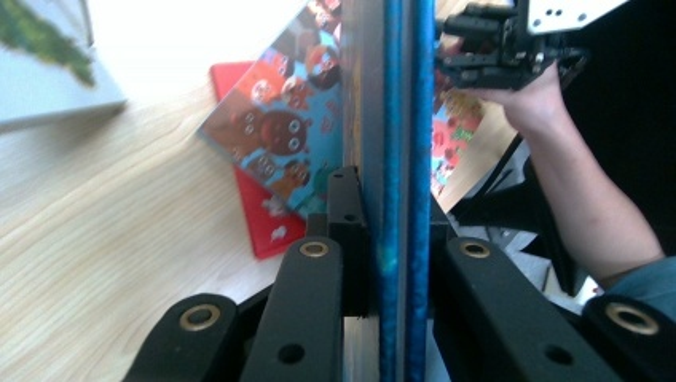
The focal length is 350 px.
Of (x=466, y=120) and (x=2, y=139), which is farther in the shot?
(x=466, y=120)

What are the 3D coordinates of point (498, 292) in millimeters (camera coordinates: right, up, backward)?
(28, -18, -61)

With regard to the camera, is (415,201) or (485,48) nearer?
(415,201)

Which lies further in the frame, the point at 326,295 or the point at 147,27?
the point at 147,27

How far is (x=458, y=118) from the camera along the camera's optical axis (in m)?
0.431

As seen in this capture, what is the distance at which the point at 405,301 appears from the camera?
2.71 inches

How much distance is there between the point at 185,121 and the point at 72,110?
10.1cm

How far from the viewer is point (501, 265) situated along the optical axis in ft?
0.227

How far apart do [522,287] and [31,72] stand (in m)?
0.229

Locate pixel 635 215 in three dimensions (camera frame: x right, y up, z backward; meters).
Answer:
(0.342, -0.028, -0.395)

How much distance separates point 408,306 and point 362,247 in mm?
19

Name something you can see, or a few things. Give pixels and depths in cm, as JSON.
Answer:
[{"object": "red book", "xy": [255, 214], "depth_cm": 31.2}]

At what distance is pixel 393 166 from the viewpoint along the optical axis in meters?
0.067

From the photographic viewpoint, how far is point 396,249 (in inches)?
2.71

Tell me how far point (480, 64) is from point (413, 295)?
0.321 m

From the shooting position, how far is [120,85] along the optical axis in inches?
10.23

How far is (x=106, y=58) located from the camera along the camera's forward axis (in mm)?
254

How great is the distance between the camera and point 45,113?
0.546ft
